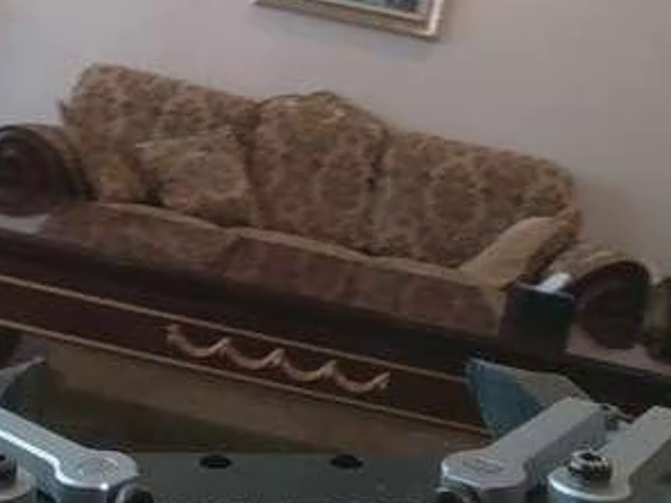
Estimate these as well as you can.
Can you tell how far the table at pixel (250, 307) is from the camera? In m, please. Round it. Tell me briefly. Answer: Relative to the camera, the table at pixel (250, 307) sits at a depth of 1.8 metres.
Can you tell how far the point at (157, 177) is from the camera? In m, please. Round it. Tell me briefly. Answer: Relative to the camera, the point at (157, 177) sits at a depth of 3.3 metres.
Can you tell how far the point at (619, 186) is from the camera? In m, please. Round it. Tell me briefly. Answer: Relative to the camera, the point at (619, 186) sits at a depth of 4.0 metres.
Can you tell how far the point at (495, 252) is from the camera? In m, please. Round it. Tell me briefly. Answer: Relative to the camera, the point at (495, 252) sits at a depth of 3.4 metres.
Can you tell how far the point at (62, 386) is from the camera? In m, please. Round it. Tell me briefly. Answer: Relative to the camera, the point at (62, 386) sits at a depth of 2.4 metres.
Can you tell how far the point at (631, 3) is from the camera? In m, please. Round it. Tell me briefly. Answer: Relative to the camera, the point at (631, 3) sits at a depth of 3.9 metres.
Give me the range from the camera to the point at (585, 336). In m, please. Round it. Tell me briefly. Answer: Seen from the camera, the point at (585, 336) lies at a depth of 2.2 metres.
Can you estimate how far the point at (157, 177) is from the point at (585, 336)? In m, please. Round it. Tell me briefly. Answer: The point at (585, 336) and the point at (157, 177) are 1.7 metres apart.
